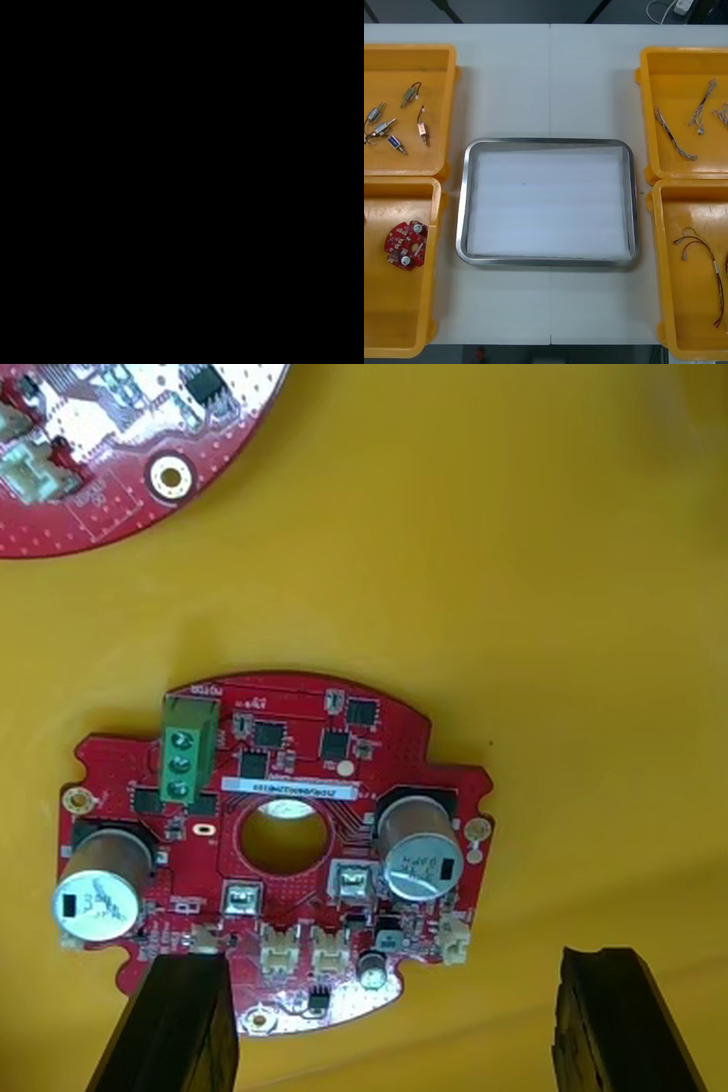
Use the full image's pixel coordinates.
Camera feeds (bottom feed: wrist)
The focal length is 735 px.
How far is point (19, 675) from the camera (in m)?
0.141
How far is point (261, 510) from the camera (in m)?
0.131
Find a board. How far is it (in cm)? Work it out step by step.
Location: (272, 843)
Endpoints: (61, 805), (477, 897)
Size in the image = √((477 - 61)² + (897 - 805)²) = 426 px
Real size ≈ 9.3 cm
Distance from the camera = focal length × real size / size in the image = 735 × 9.3 / 426 = 16.0 cm
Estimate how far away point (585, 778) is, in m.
0.168
